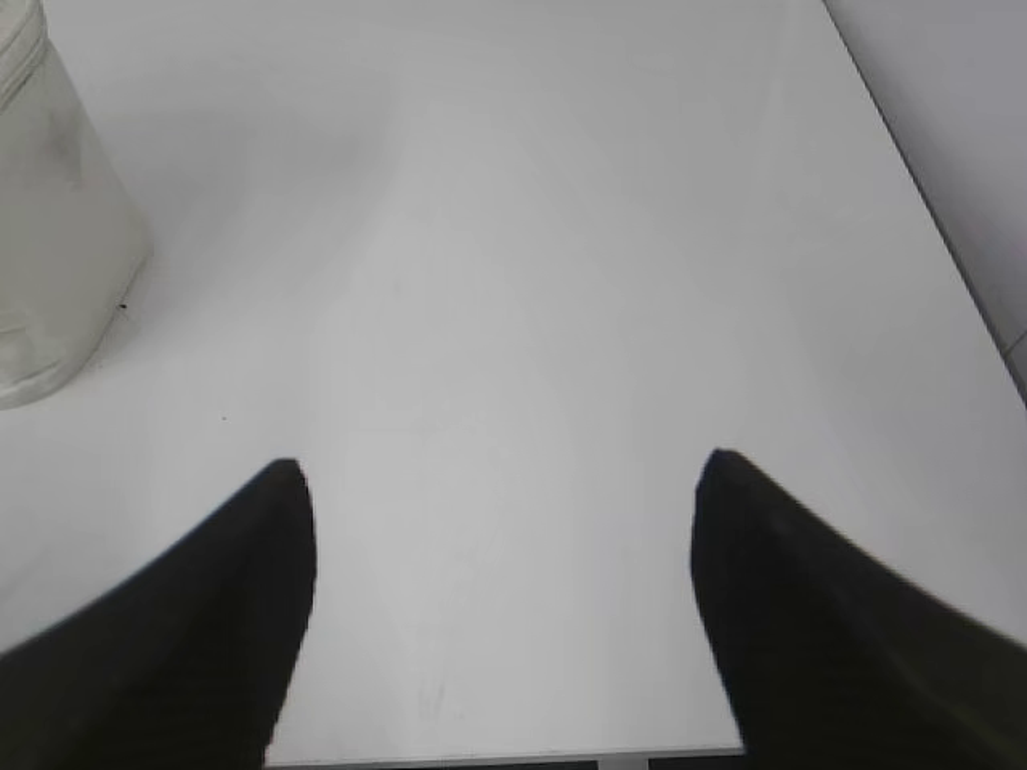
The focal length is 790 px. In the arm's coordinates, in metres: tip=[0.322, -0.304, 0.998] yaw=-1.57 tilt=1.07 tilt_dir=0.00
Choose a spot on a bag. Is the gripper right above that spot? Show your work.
Bag: pixel (50, 243)
Going straight down, the gripper lands at: (499, 760)
Offset right in the picture ≈ -0.182 m
Offset up in the picture ≈ 0.182 m
Picture right, in the arm's axes = (cos(yaw), sin(yaw)) = (cos(-1.57), sin(-1.57)) = (0.001, -1.000)
Picture up, in the arm's axes = (-sin(yaw), cos(yaw)) = (1.000, 0.001)
Move = offset right × picture right + offset up × picture up = -0.182 × (0.001, -1.000) + 0.182 × (1.000, 0.001) = (0.182, 0.182) m
New position = tip + move = (0.322, -0.304) + (0.182, 0.182) = (0.504, -0.122) m
Length of the move = √(0.182² + 0.182²) = 0.257 m
Lined up (within 0.02 m)? 0.257 ≥ 0.02, so no
